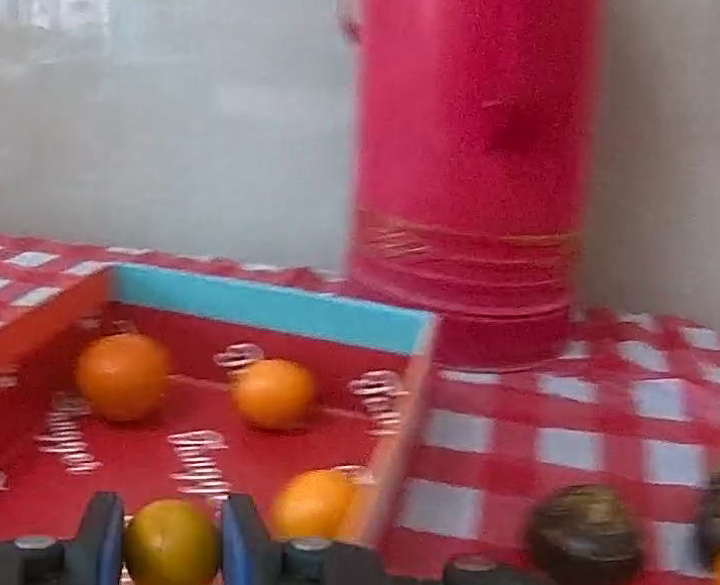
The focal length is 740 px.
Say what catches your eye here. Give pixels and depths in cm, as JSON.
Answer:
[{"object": "box", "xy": [272, 311], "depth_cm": 35.0}, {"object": "small yellowish citrus fruit", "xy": [171, 550], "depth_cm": 11.3}, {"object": "counter", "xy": [696, 417], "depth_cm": 37.5}]

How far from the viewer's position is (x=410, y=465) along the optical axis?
1.056ft

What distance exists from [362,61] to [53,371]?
0.772 feet

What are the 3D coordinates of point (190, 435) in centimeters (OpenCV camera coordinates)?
(-7.4, 6.3, 32.1)

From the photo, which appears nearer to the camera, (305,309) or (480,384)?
(305,309)

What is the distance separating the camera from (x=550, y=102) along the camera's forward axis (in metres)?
0.368

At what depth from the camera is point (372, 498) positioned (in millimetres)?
206

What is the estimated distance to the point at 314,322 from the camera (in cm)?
34.5

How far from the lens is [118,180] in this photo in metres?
0.589

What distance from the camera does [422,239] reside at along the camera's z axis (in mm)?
402

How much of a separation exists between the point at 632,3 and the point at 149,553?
487 mm

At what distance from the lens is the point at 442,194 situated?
0.390 meters

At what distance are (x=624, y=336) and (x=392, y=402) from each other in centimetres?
20.0

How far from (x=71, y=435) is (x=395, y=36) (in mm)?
256

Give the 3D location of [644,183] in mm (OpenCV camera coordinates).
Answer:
(206, -77, 508)

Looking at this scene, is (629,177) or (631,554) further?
(629,177)

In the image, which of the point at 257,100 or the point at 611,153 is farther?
the point at 257,100

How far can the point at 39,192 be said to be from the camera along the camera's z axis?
60.6 cm
